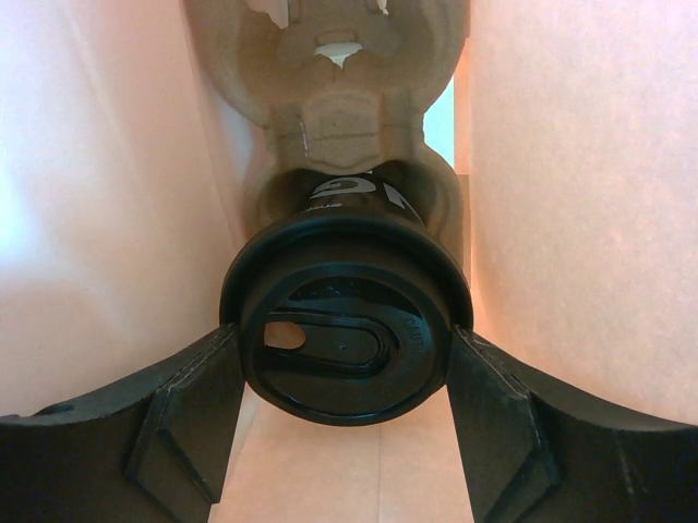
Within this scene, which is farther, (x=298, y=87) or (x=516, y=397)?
(x=298, y=87)

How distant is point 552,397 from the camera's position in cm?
8.0

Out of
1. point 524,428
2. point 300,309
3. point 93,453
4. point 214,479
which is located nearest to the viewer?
point 93,453

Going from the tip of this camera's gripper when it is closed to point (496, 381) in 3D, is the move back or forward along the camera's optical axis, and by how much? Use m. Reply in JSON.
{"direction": "back", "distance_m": 0.055}

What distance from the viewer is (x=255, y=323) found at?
0.134 m

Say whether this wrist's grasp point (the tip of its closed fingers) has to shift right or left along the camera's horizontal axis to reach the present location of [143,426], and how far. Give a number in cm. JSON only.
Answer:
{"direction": "left", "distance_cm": 3.2}

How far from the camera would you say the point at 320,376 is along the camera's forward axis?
144mm

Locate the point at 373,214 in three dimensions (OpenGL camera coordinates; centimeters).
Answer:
(0.8, 1.4, -13.4)

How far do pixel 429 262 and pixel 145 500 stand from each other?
97 millimetres

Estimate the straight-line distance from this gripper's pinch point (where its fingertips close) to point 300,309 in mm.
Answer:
19

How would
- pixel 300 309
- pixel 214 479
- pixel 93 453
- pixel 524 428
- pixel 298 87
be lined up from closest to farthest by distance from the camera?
1. pixel 93 453
2. pixel 524 428
3. pixel 214 479
4. pixel 300 309
5. pixel 298 87

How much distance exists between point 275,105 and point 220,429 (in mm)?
118

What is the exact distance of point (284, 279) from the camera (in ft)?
0.421

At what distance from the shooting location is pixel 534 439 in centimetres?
7.5

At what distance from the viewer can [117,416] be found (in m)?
0.066

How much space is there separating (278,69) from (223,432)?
132 mm

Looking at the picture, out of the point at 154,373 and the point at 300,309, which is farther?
the point at 300,309

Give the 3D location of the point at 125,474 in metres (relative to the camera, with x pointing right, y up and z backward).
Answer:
(-0.035, -0.034, -0.067)

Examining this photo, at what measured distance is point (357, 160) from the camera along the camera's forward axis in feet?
0.586

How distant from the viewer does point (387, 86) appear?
0.163 m

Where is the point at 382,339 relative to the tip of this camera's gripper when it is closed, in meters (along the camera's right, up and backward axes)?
(0.014, -0.007, 0.011)

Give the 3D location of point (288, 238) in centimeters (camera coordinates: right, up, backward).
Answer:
(-1.8, 0.7, -13.7)

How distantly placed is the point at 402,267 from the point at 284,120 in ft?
0.270

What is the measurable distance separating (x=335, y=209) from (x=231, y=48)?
0.074 meters

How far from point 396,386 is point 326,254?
52mm

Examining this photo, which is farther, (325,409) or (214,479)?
(325,409)

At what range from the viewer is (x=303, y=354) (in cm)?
14.5
